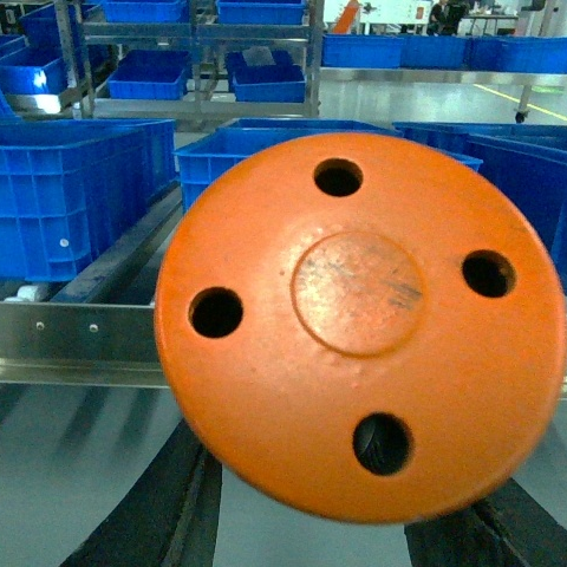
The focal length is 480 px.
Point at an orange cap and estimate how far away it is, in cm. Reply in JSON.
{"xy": [358, 325], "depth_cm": 7.4}
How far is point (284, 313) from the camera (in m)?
0.08
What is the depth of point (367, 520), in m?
0.07
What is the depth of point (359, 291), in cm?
7.5
